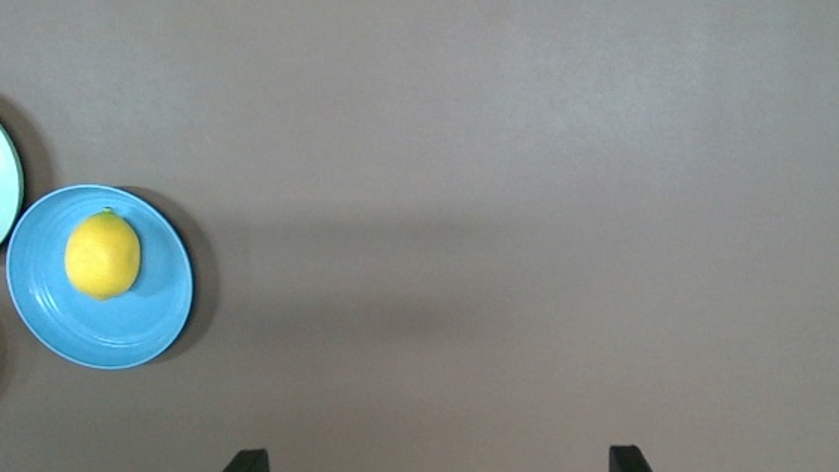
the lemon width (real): 7.8 cm
